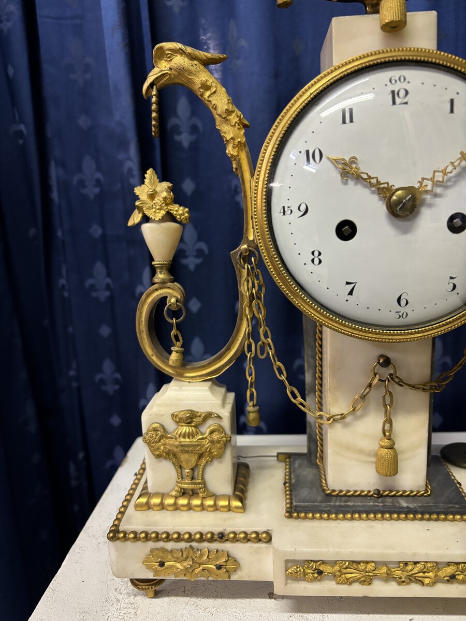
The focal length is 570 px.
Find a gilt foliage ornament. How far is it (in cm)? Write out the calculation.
Pixel: (190, 564)
Edges: (142, 561), (238, 565)
Span in the image = √((238 - 142)² + (565 - 561)²) = 96 px
Actual span ≈ 4.6 cm
Depth = focal length × actual span / span in the image = 570 × 4.6 / 96 = 27.3 cm
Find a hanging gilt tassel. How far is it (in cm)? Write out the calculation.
Pixel: (386, 441)
Edges: (386, 475), (388, 378)
Span in the image = √((388 - 386)² + (475 - 378)²) = 97 px
Actual span ≈ 4.8 cm
Depth = focal length × actual span / span in the image = 570 × 4.8 / 97 = 28.2 cm
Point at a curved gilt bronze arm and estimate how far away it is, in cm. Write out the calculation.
Pixel: (238, 152)
Edges: (195, 381), (201, 53)
Span in the image = √((201 - 195)² + (381 - 53)²) = 328 px
Actual span ≈ 16.2 cm
Depth = focal length × actual span / span in the image = 570 × 16.2 / 328 = 28.2 cm
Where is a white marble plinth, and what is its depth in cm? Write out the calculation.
Pixel: (361, 354)
Edges: (373, 488), (376, 15)
Span in the image = √((376 - 373)² + (488 - 15)²) = 473 px
Actual span ≈ 23.7 cm
Depth = focal length × actual span / span in the image = 570 × 23.7 / 473 = 28.6 cm
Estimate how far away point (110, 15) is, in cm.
35.1
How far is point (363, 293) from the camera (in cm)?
25.5
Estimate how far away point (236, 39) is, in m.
0.36
